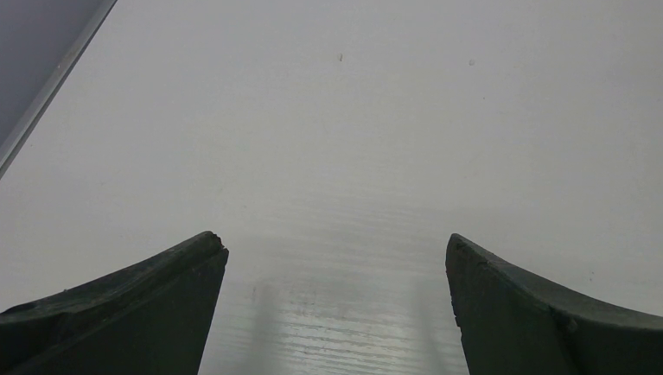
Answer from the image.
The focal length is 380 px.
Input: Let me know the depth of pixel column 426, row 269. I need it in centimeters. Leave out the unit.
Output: 19.1
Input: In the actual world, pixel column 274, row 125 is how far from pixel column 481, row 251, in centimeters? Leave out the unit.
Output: 16.5
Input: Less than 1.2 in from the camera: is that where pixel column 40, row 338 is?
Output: no
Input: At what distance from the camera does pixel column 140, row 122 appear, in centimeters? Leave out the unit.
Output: 25.5
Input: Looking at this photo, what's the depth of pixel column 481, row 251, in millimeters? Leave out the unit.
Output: 119
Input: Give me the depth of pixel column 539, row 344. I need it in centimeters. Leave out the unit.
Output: 7.6
